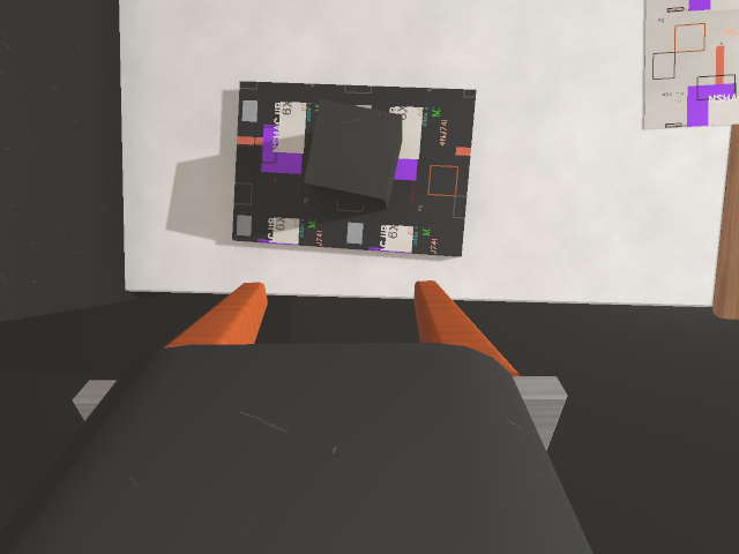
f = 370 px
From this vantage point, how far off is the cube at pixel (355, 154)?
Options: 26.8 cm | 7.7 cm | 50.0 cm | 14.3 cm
26.8 cm
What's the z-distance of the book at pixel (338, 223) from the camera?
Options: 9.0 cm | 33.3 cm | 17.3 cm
33.3 cm
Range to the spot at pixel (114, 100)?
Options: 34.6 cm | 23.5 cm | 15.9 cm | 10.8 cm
34.6 cm
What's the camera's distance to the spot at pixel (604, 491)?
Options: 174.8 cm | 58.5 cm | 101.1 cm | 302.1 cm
101.1 cm
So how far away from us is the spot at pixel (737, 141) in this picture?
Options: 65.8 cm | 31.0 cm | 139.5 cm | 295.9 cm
31.0 cm
